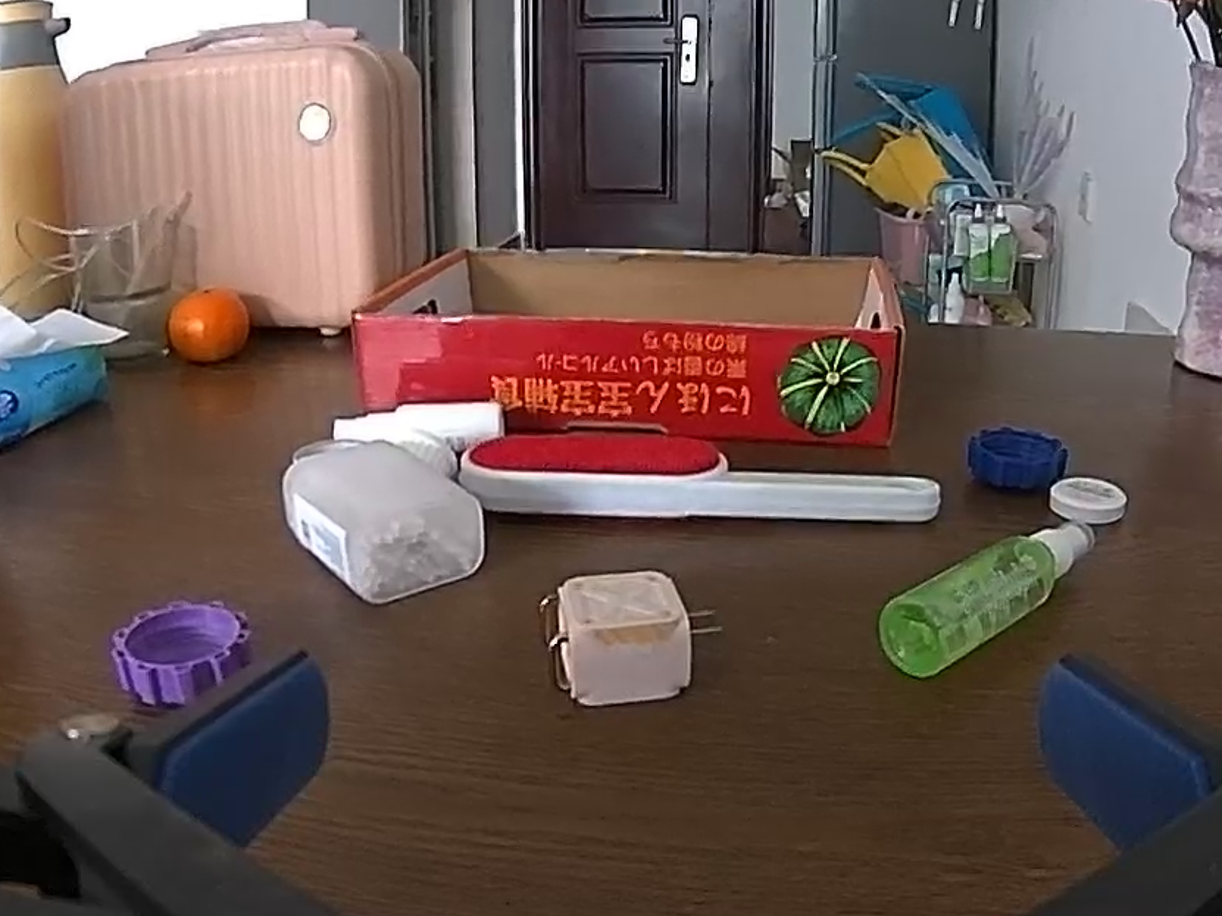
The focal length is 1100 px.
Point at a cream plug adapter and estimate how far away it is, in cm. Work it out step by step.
Position in the image: (625, 637)
Edge pixels: (553, 644), (691, 633)
Span in the image = √((691 - 553)² + (644 - 633)²) = 138 px
Physical span ≈ 4.8 cm
Depth = focal length · physical span / span in the image = 1100 · 4.8 / 138 = 38.3 cm
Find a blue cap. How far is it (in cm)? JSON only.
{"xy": [1018, 459], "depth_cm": 56.0}
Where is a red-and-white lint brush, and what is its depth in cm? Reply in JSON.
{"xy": [699, 484], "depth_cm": 51.4}
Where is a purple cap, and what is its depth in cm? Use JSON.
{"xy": [178, 649], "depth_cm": 38.2}
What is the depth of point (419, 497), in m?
0.458
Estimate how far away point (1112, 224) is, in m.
1.871
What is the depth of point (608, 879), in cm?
29.2
